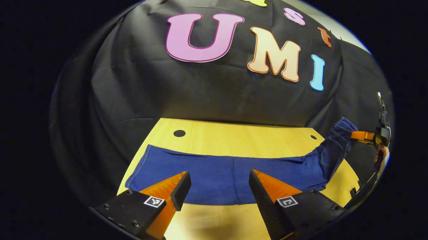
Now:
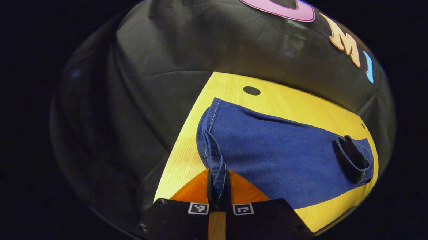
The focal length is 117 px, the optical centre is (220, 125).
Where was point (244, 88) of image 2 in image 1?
[174, 132]
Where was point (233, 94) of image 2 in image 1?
[164, 139]
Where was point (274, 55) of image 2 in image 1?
[197, 101]
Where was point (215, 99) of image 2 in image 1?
[148, 145]
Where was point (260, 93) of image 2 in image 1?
[185, 135]
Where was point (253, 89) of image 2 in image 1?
[181, 132]
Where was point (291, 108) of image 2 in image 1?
[205, 142]
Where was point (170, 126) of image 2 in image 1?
hidden
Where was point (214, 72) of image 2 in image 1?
[160, 119]
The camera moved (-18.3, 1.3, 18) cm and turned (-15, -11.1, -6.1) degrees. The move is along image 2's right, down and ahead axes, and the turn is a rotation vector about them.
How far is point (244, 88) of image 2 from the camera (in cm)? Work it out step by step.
Same point in image 1: (174, 132)
Lens distortion: too large to triangulate
Estimated depth ~ 35.0 cm
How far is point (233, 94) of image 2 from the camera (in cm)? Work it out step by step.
Same point in image 1: (164, 139)
Lens distortion: too large to triangulate
Estimated depth ~ 31.8 cm
